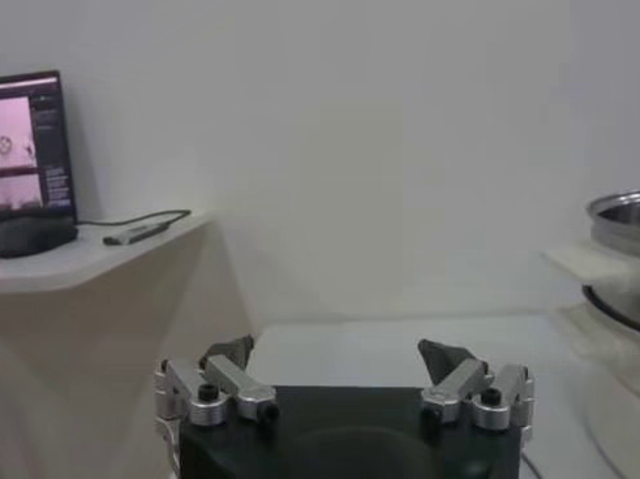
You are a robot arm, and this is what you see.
1. Say which is nearer to the lens: the point at (623, 201) or the point at (201, 207).
I'd say the point at (623, 201).
2. In the actual world, the point at (535, 238) is how far from the point at (201, 207) in inches?
Somewhere around 21.4 inches.
3. Say the depth of the point at (103, 94). Report lengths in inches.
Looks like 28.6 inches.
4. The point at (231, 125) is how far from the camera in inches?
That's 27.6 inches.
5. Not the pixel distance, the real one: how far is the point at (510, 180) from the point at (231, 125) in inches?
That's roughly 17.6 inches.
6. Distance of the point at (103, 94) relative to the point at (623, 201) in inches?
Somewhere around 30.1 inches.
7. What's the depth of the point at (535, 238) in this frame in inches?
I'd say 25.9 inches.
8. the depth at the point at (308, 57) in inches?
Close to 26.0 inches.
